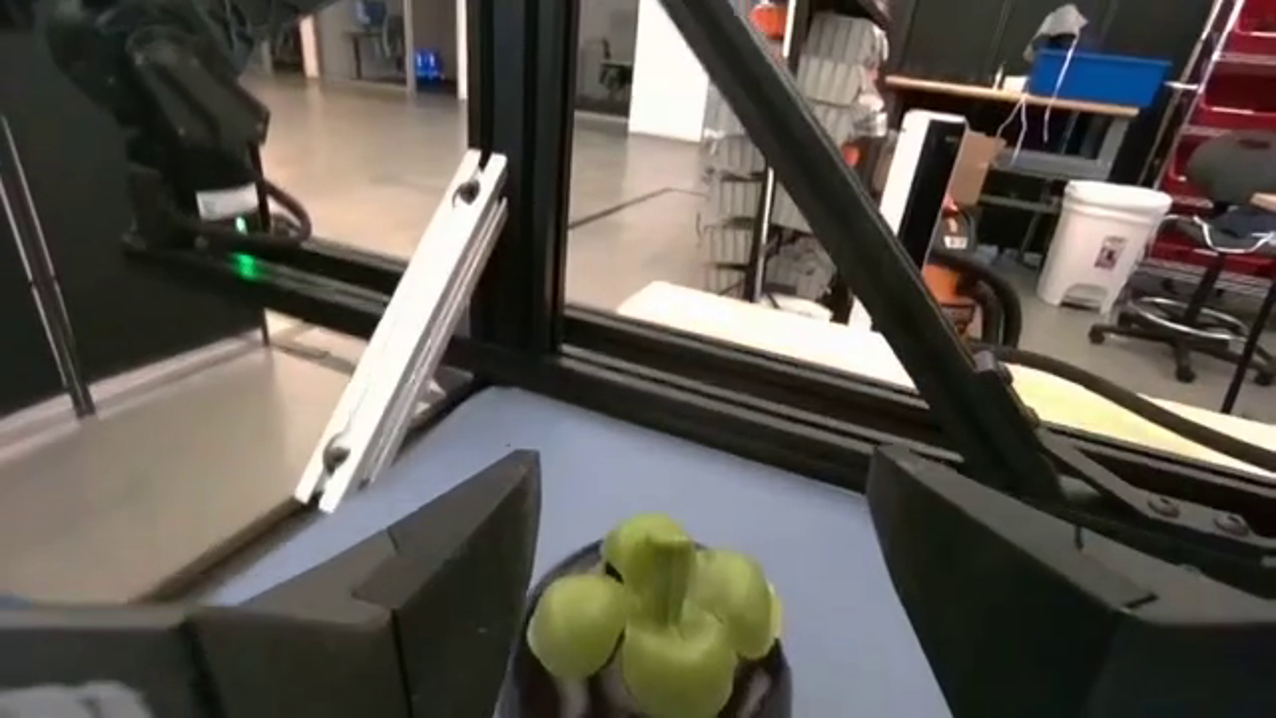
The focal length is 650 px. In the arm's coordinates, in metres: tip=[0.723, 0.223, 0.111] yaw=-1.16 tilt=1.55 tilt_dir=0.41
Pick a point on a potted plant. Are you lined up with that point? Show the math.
Potted plant: at (648, 645)
Where the gripper would land if lowered straight down: (692, 566)
Offset right in the picture: about -0.007 m
Offset up in the picture: about -0.013 m
Picture right, in the arm's axes = (cos(yaw), sin(yaw)) = (cos(-1.16), sin(-1.16)) = (0.399, -0.917)
Picture up, in the arm's axes = (-sin(yaw), cos(yaw)) = (0.917, 0.399)
Move = offset right * picture right + offset up * picture up = -0.007 * (0.399, -0.917) + (-0.013) * (0.917, 0.399) = (-0.015, 0.001) m
Target = tip + move = (0.723, 0.223) + (-0.015, 0.001) = (0.708, 0.224) m
Distance to move = sqrt((-0.015)^2 + 0.001^2) = 0.015 m
Lined up (within 0.02 m)? 0.015 < 0.02, so yes
